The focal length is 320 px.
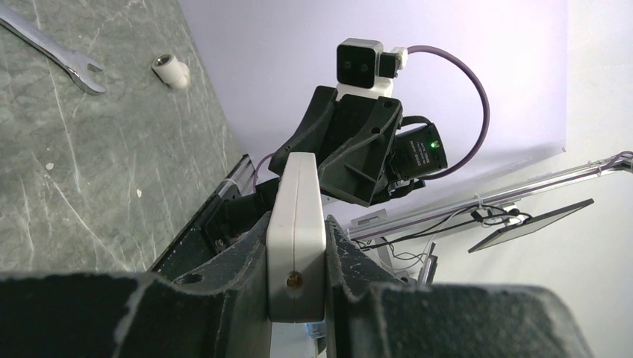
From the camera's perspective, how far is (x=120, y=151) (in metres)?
0.359

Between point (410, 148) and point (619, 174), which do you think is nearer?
point (410, 148)

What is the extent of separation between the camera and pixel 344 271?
8.2 centimetres

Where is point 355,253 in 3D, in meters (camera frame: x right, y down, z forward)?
(0.012, 0.021, 0.096)

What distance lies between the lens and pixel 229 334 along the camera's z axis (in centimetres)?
6.3

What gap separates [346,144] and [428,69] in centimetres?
62.3

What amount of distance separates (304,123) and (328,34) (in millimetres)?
522

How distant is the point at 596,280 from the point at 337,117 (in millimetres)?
1277

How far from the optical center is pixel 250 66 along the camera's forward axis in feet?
2.458

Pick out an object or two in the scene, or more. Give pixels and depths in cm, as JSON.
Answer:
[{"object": "overhead rail", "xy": [537, 187], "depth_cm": 84.9}, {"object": "flat screen", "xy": [532, 224], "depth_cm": 76.2}]

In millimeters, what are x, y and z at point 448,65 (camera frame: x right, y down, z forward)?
(319, -278, 770)

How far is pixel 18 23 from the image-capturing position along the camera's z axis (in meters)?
0.273

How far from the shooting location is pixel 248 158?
82.4cm

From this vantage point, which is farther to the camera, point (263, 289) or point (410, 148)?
point (410, 148)

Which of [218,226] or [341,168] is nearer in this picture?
[341,168]

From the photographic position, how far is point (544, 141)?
857 millimetres

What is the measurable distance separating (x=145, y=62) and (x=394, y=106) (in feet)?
1.266

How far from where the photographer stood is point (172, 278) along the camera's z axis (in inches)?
14.81
